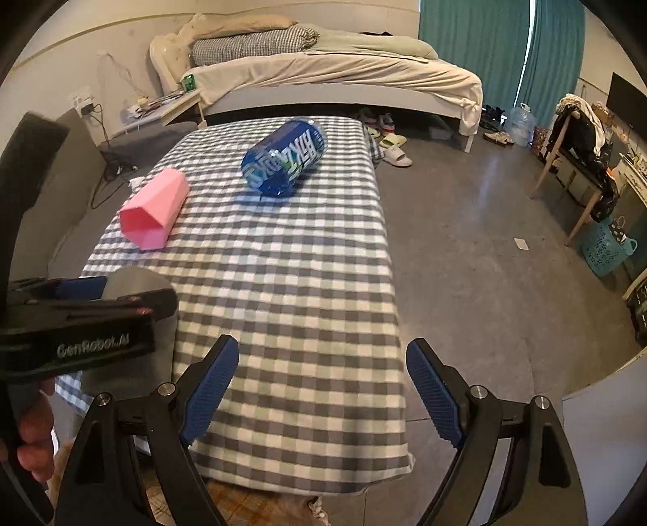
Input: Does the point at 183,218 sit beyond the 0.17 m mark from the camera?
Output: Yes.
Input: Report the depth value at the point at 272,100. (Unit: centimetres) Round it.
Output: About 126 cm.
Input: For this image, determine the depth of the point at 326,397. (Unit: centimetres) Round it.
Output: About 16 cm.
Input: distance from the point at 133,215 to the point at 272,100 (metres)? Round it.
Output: About 1.46 m.
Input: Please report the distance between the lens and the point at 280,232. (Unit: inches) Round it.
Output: About 10 in.
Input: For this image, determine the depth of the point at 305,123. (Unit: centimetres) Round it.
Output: About 27 cm.
